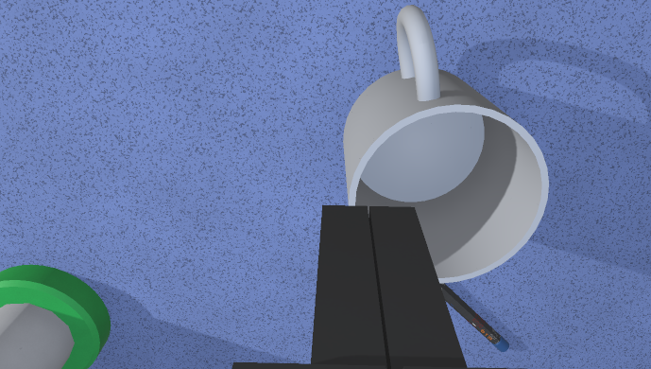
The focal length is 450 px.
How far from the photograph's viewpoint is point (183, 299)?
323 mm

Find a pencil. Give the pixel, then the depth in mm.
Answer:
[474, 319], 318 mm

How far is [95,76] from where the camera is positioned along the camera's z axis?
0.256 m

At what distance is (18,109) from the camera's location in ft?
0.868

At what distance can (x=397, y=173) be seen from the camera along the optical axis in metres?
0.275

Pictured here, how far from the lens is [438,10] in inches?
9.41

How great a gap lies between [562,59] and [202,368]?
1.080ft

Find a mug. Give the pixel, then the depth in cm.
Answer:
[444,159], 27.1 cm

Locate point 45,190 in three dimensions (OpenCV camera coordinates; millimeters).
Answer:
(-177, 4, 287)

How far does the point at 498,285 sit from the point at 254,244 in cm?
17.3

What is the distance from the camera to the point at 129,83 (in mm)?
257

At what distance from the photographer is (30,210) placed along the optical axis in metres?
0.293

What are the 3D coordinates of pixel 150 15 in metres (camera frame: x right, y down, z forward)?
(-0.094, -0.091, 0.242)

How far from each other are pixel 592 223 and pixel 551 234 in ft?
0.090

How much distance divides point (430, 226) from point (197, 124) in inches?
5.89

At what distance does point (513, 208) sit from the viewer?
0.714 ft
